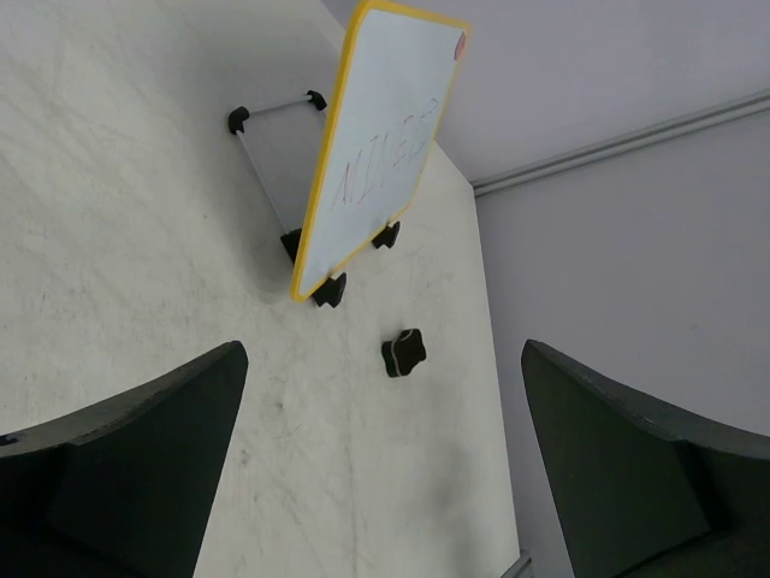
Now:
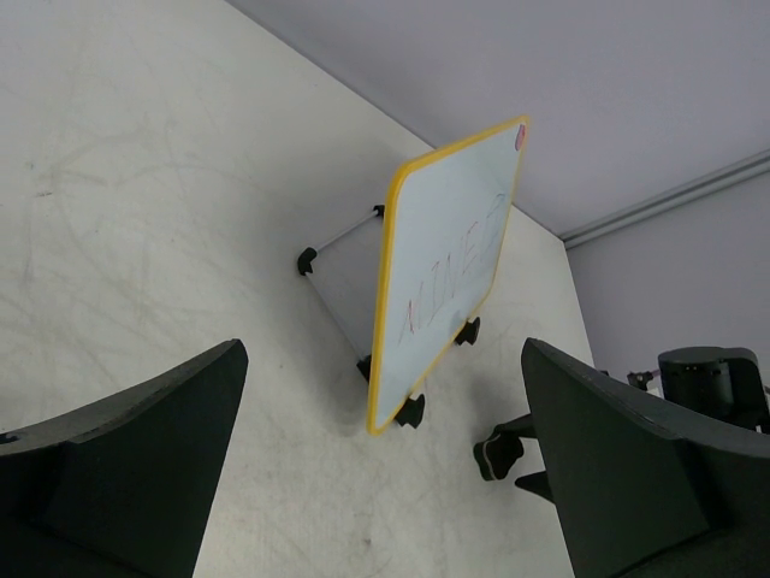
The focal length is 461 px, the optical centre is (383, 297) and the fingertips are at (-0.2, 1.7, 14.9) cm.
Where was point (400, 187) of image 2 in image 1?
[365, 17]
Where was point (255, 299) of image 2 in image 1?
[182, 141]
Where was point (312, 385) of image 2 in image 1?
[235, 244]
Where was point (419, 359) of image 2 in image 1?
[345, 238]
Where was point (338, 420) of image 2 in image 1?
[259, 286]
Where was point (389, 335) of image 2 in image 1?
[326, 189]
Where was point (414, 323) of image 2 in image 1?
[347, 193]
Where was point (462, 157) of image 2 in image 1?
[415, 27]
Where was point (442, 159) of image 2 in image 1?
[398, 15]
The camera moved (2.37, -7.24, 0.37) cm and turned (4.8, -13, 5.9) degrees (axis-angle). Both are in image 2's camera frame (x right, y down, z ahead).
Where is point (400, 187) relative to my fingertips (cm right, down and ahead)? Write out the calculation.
Match in image 1: (365, 17)
Lens distortion: small
Corrected for the turn = (365, 17) rotated by (-4.8, 13, -5.9) degrees = (443, 63)
Disparity in y = 63 - 187 = -124 px
Pixels from centre = 63 - 297 = -234 px
Depth = (focal length × move down - pixels from centre × move ahead) / disparity = (461 × (-7.24) - (-234) × 0.37) / (-124) = (-3337.64 - (-86.58)) / (-124) = -3251.06 / (-124) = 26.2 cm
Right of the camera = (x - centre x) × depth / focal length = (400 - 383) × 26.2 / 461 = 1.0 cm
Down from the camera = (y - centre y) × depth / focal length = (187 - 297) × 26.2 / 461 = -6.3 cm
Offset = (right, down, depth) - fingertips = (1.0, -6.3, 26.2) - (-0.2, 1.7, 14.9) = (1.2, -8.0, 11.3) cm
Would closing now pinch that exact spot? no
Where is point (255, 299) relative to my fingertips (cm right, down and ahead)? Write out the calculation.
Match in image 1: (182, 141)
Lens distortion: small
Corrected for the turn = (182, 141) rotated by (-4.8, 13, -5.9) degrees = (289, 206)
Disparity in y = 206 - 299 = -93 px
Pixels from centre = 206 - 297 = -91 px
Depth = (focal length × move down - pixels from centre × move ahead) / disparity = (461 × (-7.24) - (-91) × 0.37) / (-93) = (-3337.64 - (-33.67)) / (-93) = -3303.97 / (-93) = 35.5 cm
Right of the camera = (x - centre x) × depth / focal length = (255 - 383) × 35.5 / 461 = -9.9 cm
Down from the camera = (y - centre y) × depth / focal length = (299 - 297) × 35.5 / 461 = 0.2 cm
Offset = (right, down, depth) - fingertips = (-9.9, 0.2, 35.5) - (-0.2, 1.7, 14.9) = (-9.7, -1.5, 20.6) cm
Would closing now pinch that exact spot? no
